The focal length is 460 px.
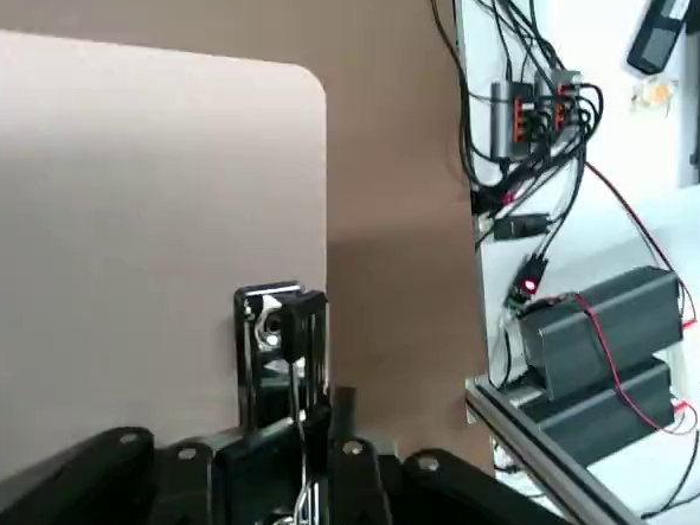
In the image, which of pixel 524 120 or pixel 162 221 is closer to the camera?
pixel 162 221

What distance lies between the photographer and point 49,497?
0.088 m

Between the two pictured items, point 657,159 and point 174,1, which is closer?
point 174,1

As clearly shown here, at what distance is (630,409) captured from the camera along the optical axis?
0.709 metres

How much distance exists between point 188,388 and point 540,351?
62.6 centimetres

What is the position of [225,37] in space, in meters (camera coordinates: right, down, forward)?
(-0.136, -0.246, 0.502)

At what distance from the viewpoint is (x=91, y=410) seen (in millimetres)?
115

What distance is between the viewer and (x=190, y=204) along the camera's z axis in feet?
0.393

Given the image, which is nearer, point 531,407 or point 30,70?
point 30,70

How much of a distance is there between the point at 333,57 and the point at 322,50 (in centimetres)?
1.4

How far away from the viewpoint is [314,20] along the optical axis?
20.54 inches

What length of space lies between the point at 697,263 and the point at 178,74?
2.953 ft

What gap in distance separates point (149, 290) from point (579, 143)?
658 millimetres

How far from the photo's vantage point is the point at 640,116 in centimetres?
66.6

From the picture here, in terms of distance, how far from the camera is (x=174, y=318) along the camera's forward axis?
0.122m

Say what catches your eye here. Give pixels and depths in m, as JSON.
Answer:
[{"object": "small metal clip", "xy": [281, 340], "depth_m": 0.125}]

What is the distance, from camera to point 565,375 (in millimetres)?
666

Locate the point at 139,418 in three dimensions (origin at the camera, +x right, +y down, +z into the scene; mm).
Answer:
(-55, 41, 121)
